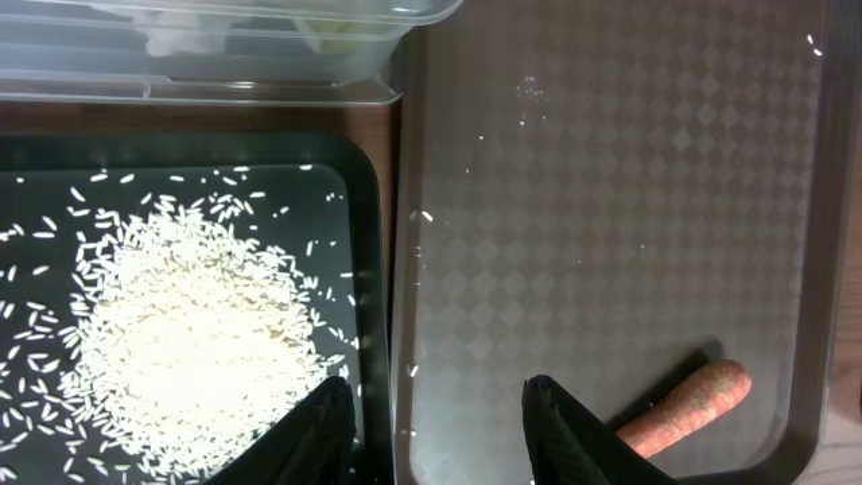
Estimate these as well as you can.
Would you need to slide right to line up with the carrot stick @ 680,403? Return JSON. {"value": true}
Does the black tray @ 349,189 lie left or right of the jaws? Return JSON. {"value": "left"}
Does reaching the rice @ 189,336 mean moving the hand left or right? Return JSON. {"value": "left"}
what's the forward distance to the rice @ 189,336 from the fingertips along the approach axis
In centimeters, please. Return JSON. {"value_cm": 9.2}
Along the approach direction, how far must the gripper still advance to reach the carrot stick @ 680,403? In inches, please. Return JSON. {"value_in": 4.7}
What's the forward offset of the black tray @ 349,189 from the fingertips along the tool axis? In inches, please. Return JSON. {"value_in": 5.4}
